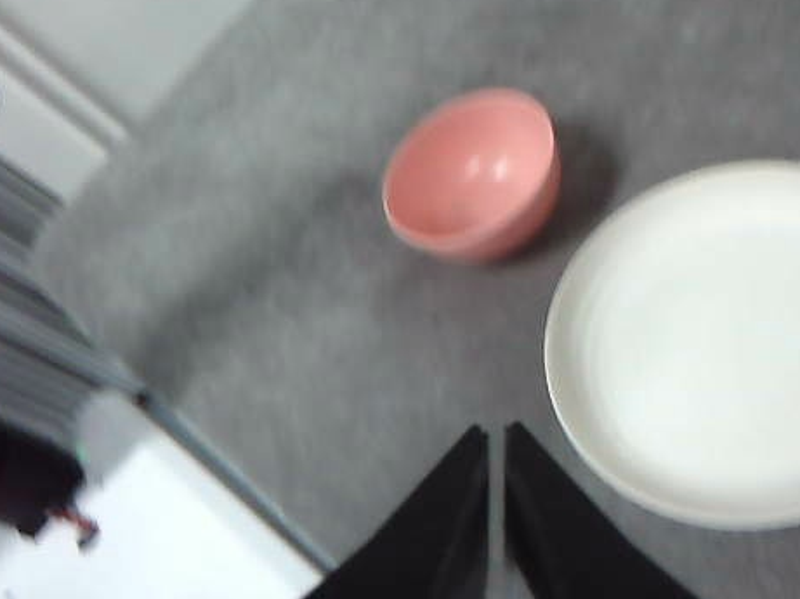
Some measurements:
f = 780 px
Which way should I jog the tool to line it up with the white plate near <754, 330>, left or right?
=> right
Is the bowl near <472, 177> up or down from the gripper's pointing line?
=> Down.
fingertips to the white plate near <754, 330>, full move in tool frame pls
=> Right 13.6 centimeters, down 10.9 centimeters, forward 26.5 centimeters.
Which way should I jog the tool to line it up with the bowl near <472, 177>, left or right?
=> left
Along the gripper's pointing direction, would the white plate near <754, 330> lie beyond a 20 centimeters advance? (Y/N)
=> Y.
